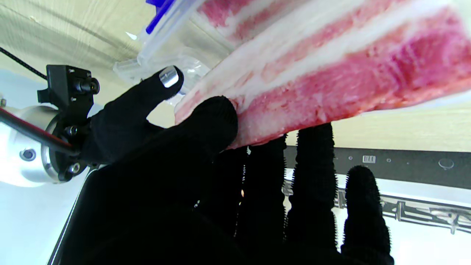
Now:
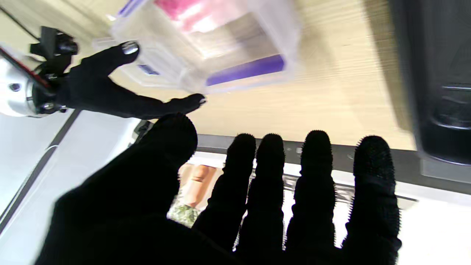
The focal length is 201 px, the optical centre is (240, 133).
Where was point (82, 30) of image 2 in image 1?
[101, 55]
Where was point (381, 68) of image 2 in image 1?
out of view
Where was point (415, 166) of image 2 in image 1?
out of view
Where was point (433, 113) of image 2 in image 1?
out of view
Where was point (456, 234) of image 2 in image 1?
out of view
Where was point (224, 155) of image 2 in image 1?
hidden
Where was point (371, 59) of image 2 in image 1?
out of view
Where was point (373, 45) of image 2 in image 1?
out of view
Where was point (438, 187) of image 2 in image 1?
out of view
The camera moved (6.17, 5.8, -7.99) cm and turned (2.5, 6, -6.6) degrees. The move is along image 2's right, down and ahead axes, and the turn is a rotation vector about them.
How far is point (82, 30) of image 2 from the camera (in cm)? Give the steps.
In image 1: (101, 55)
Lens distortion: small
With the camera's turn undone = (101, 55) rotated by (-2.5, -6, 6.6) degrees = (81, 42)
Disparity in y = 42 - 30 = 12 px
Pixels from centre = 42 - 133 = -91 px
Depth = (focal length · move down - pixels from centre · move ahead) / disparity = (201 · 5.8 - (-91) · (-7.99)) / 12 = (1165.8 - 727.09) / 12 = 438.71 / 12 = 36.6 cm
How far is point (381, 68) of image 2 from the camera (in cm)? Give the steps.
In image 1: out of view, so can't triangulate
Estimated depth ≈ 24.4 cm
